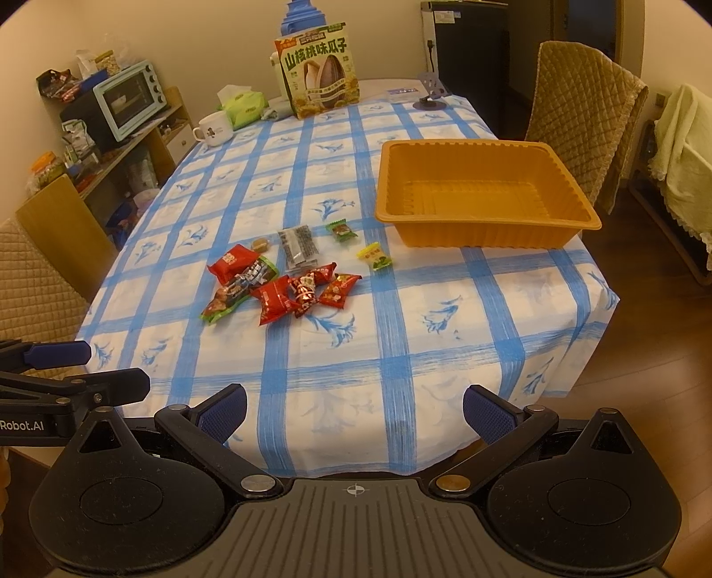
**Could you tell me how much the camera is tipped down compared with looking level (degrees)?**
48

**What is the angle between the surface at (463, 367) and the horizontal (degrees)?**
0

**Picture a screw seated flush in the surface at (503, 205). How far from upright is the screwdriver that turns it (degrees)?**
0

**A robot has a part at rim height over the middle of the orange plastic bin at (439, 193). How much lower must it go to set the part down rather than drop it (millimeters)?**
64

